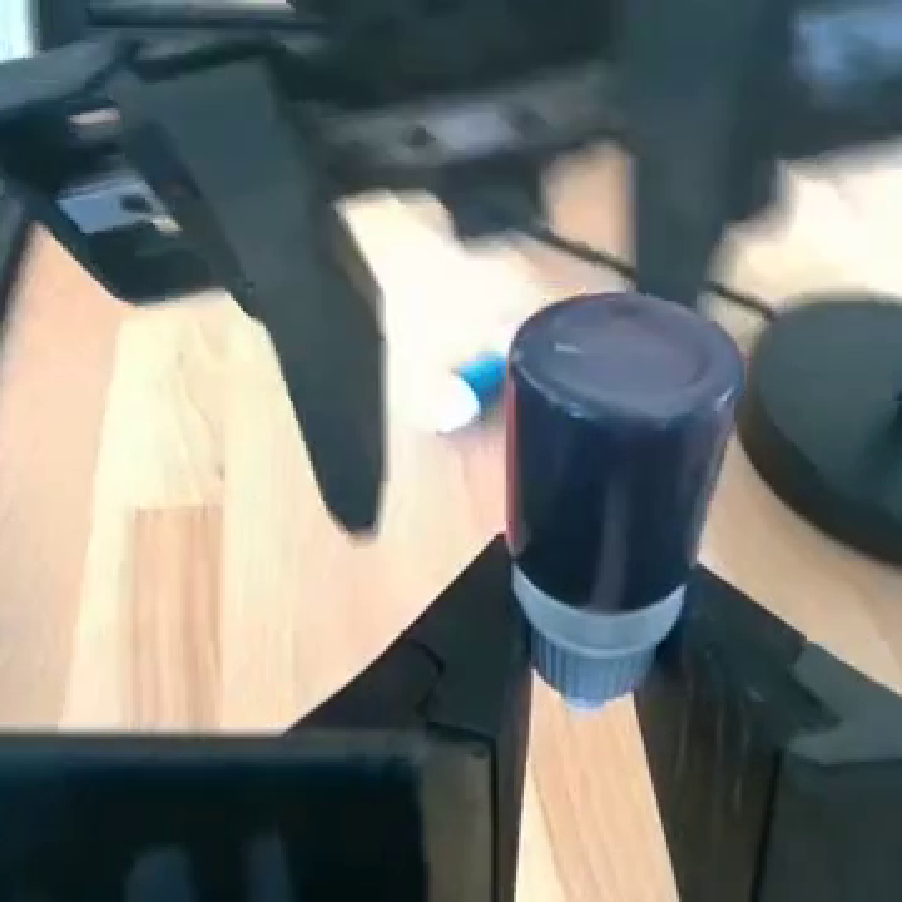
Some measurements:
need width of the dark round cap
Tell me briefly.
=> That'd be about 0.018 m.
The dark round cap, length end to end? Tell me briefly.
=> around 0.029 m
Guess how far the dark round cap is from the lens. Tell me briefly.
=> Maybe 0.066 m.
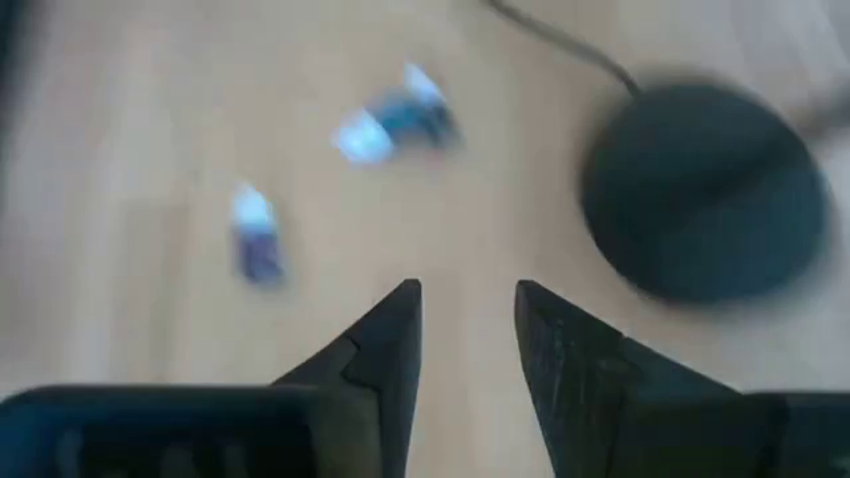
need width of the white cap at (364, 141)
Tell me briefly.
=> That'd be about 0.028 m.
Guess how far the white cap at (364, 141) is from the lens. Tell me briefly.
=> Maybe 0.238 m.
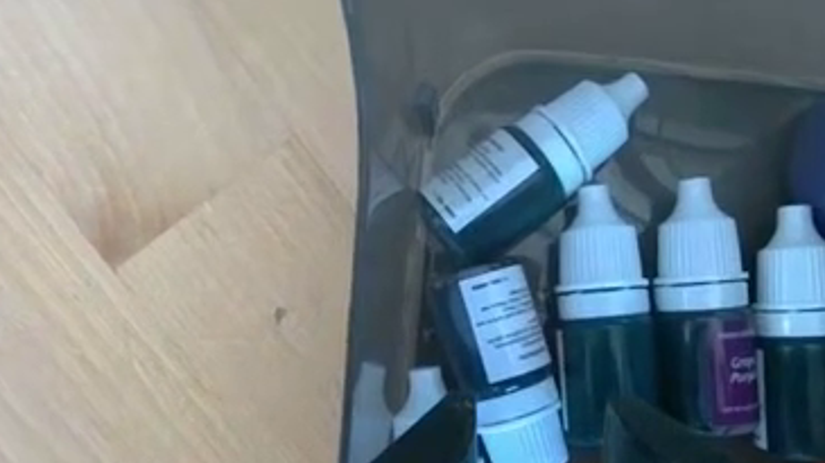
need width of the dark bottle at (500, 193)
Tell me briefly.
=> That'd be about 0.017 m.
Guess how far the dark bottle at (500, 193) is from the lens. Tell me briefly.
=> Maybe 0.134 m.
